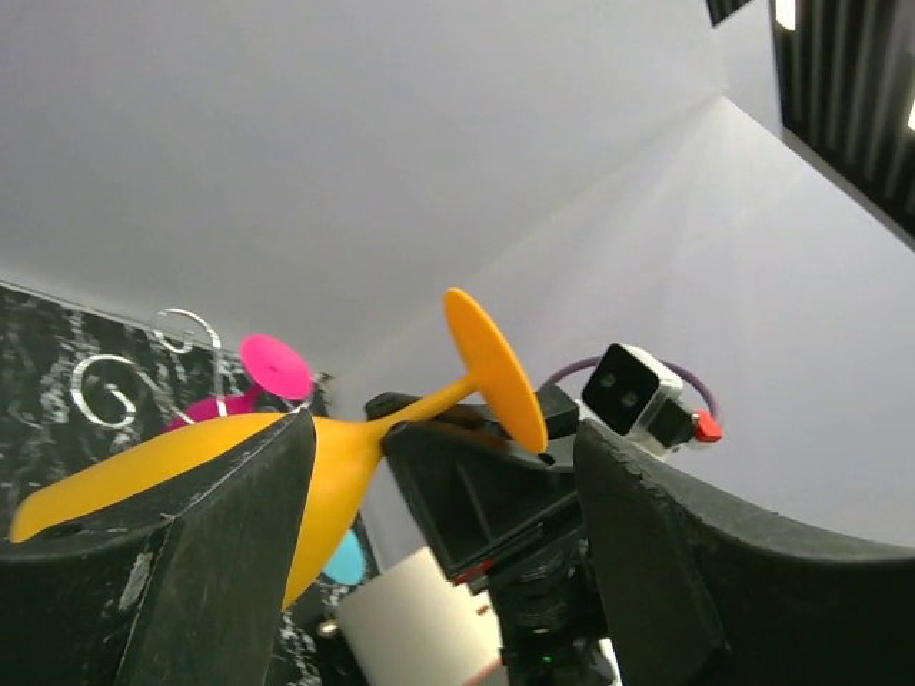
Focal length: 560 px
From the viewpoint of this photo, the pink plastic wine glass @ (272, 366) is 51 centimeters away.
